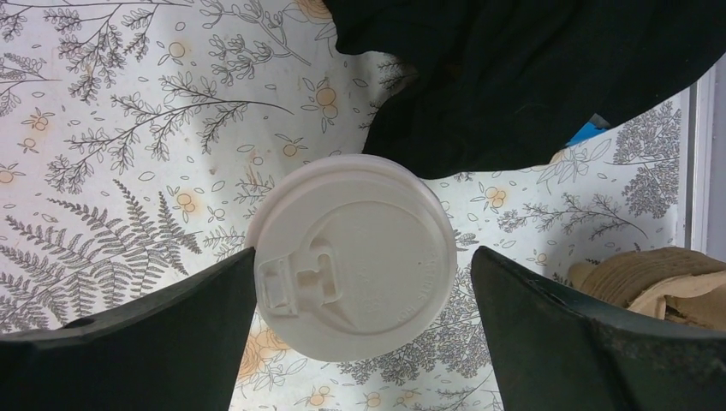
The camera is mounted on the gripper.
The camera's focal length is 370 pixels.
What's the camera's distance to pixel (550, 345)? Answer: 8.6 centimeters.
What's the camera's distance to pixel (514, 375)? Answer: 10.6 centimeters.
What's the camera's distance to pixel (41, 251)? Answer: 24.4 centimeters.
